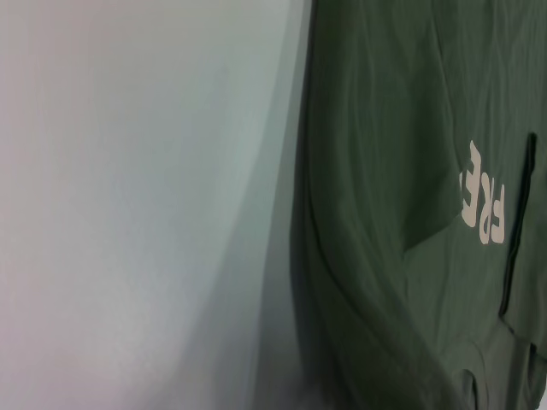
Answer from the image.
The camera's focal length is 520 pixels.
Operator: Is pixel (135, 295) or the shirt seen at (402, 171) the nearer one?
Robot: pixel (135, 295)
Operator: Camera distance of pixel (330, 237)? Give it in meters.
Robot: 0.182
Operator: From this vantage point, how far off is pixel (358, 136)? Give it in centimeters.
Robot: 19.9
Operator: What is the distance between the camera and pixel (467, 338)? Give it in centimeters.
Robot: 33.8
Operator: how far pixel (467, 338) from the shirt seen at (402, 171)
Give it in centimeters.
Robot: 15.9
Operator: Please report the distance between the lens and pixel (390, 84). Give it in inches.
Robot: 8.8
